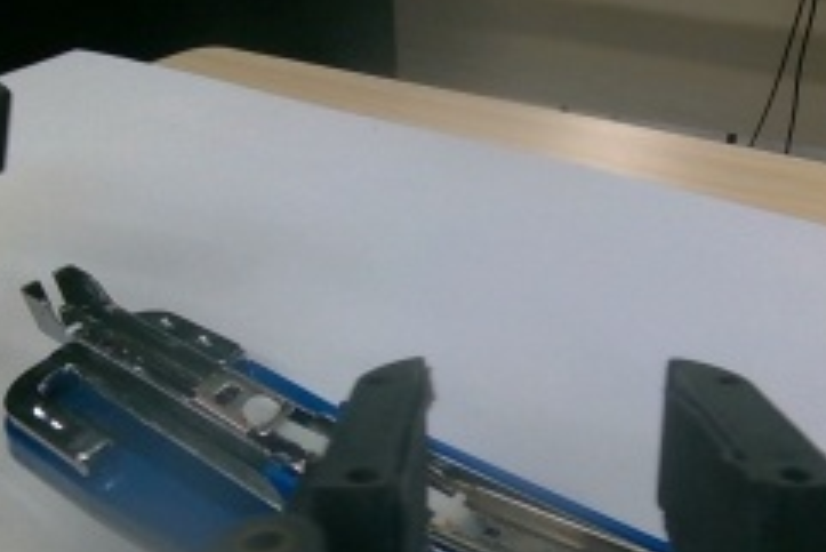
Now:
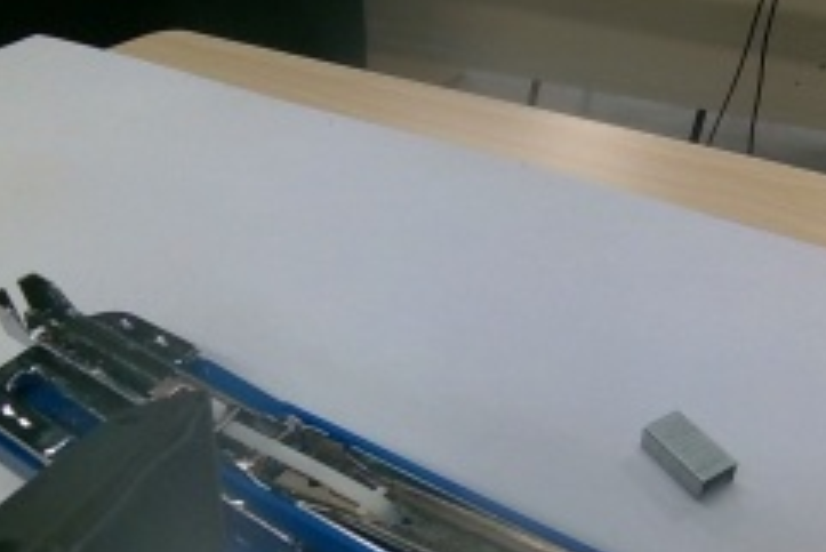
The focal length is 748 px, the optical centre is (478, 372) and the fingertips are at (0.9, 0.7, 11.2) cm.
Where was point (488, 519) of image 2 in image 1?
[591, 530]
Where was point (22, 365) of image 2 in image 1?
[56, 363]
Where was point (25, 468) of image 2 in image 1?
[53, 472]
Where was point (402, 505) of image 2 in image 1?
[486, 514]
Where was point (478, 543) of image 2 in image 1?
out of view
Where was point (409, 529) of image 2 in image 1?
[496, 542]
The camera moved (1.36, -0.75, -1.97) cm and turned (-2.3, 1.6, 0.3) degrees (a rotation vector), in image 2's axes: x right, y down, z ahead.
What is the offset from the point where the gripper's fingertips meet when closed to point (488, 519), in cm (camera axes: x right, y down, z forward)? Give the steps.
Match in image 1: (591, 530)
Lens distortion: small
With the camera's turn undone = (591, 530) rotated by (2.3, -1.6, -0.3) degrees = (570, 498)
Disparity in x = 570 − 488 = 82 px
Pixels from centre = 570 − 478 = 92 px
Depth = (focal length × move right − pixels from centre × move ahead) / disparity = (748 × 1.36 − 92 × (-1.97)) / 82 = (1017.28 − (-181.24)) / 82 = 1198.52 / 82 = 14.6 cm
Right of the camera = (x − centre x) × depth / focal length = (488 − 478) × 14.6 / 748 = 0.2 cm
Down from the camera = (y − centre y) × depth / focal length = (519 − 372) × 14.6 / 748 = 2.9 cm
Offset = (right, down, depth) − fingertips = (0.2, 2.9, 14.6) − (0.9, 0.7, 11.2) = (-0.7, 2.2, 3.4) cm
Would the fingertips close on that exact spot? no
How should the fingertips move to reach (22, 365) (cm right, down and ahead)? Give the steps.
Match in image 1: (56, 363)
Lens distortion: small
With the camera's turn undone = (56, 363) rotated by (2.3, -1.6, -0.3) degrees = (27, 335)
Disparity in y = 335 − 365 = -30 px
Pixels from centre = 335 − 372 = -37 px
Depth = (focal length × move down − pixels from centre × move ahead) / disparity = (748 × (-0.75) − (-37) × (-1.97)) / (-30) = (-561 − 72.89) / (-30) = -633.89 / (-30) = 21.1 cm
Right of the camera = (x − centre x) × depth / focal length = (22 − 478) × 21.1 / 748 = -12.9 cm
Down from the camera = (y − centre y) × depth / focal length = (365 − 372) × 21.1 / 748 = -0.2 cm
Offset = (right, down, depth) − fingertips = (-12.9, -0.2, 21.1) − (0.9, 0.7, 11.2) = (-13.8, -0.9, 9.9) cm
Would the fingertips close on that exact spot? no
